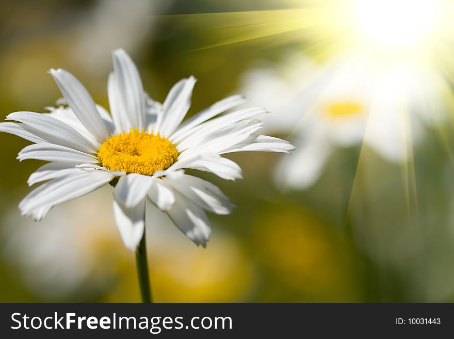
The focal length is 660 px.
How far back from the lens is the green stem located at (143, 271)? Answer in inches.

The green stem located at (143, 271) sits about 5.1 inches away.

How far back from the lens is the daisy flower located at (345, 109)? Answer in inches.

The daisy flower located at (345, 109) sits about 9.2 inches away.

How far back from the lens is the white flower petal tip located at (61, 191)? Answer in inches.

The white flower petal tip located at (61, 191) sits about 4.9 inches away.

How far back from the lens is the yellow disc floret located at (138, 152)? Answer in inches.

The yellow disc floret located at (138, 152) sits about 5.6 inches away.

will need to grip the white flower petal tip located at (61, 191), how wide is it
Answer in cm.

It's about 0.8 centimetres across.

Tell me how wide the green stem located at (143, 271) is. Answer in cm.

0.2 centimetres or so.

